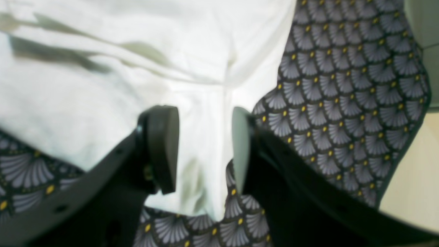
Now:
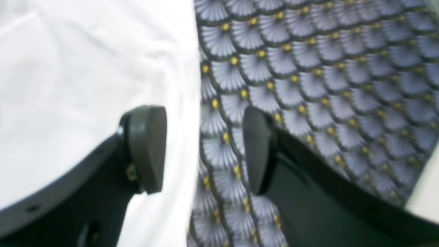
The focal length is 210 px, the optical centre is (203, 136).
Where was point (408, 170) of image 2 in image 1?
[383, 168]
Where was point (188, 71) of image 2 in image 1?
[215, 68]
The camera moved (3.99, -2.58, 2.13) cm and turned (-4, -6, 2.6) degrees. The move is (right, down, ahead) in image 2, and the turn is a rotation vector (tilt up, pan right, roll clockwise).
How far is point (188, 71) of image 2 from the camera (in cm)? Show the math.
Same point in image 1: (215, 68)
Lens distortion: small
Without the rotation = (215, 68) rotated by (4, 6, -2.6) degrees = (234, 50)
Shift in x = 234 − 188 = 46 px
Pixels from centre = 234 − 203 = 31 px
Depth = (focal length × move right − pixels from centre × move ahead) ÷ shift = (210 × 3.99 − 31 × 2.13) ÷ 46 = (837.9 − 66.03) ÷ 46 = 771.87 ÷ 46 = 16.8 cm
